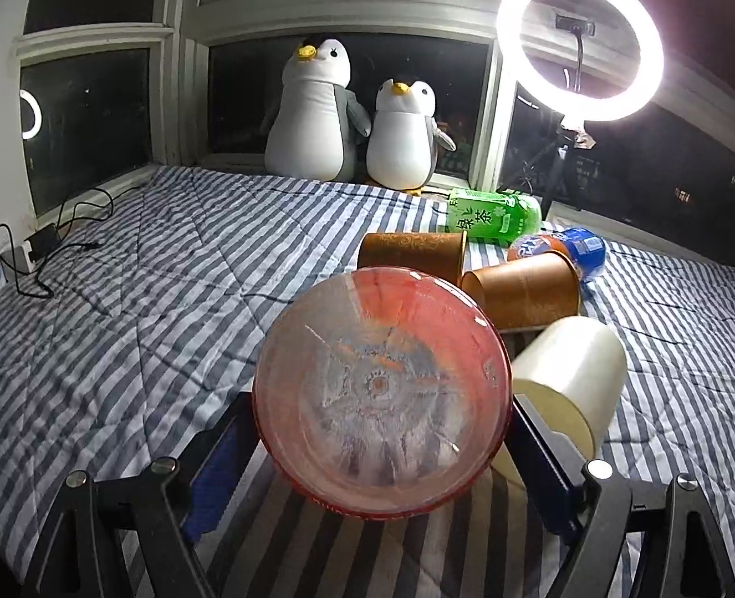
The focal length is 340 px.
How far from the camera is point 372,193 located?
1.786 ft

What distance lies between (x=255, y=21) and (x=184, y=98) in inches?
10.51

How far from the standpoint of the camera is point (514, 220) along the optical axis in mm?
415

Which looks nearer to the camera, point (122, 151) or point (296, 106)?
point (296, 106)

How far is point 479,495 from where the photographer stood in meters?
0.16

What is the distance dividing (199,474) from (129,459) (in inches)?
5.83

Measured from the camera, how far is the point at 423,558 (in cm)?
13.2

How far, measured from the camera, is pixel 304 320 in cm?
11.3

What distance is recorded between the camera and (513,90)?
0.51m

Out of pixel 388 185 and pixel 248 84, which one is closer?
pixel 388 185

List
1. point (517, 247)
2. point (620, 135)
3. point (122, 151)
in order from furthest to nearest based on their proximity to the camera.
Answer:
point (122, 151) → point (620, 135) → point (517, 247)

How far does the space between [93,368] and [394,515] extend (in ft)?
0.85

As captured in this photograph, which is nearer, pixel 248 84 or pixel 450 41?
pixel 450 41

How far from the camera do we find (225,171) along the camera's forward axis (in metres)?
0.71

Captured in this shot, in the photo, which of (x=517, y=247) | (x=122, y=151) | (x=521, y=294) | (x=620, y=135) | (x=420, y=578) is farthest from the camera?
(x=122, y=151)

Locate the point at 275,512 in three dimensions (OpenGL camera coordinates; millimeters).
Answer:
(-49, -110, -147)

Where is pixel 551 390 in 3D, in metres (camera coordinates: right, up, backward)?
(0.084, -0.042, -0.137)

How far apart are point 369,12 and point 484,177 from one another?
40.2cm

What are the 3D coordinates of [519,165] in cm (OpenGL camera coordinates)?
(29.0, 25.9, -57.7)

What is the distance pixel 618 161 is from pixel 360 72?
0.58 metres

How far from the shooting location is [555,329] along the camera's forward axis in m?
0.19

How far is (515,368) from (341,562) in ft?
0.44

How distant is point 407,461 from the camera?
89mm
